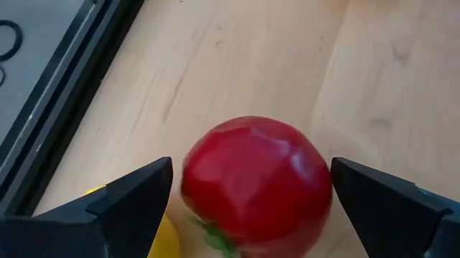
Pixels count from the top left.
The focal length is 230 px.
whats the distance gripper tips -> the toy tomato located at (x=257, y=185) 0.020m.
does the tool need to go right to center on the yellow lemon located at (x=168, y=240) No.
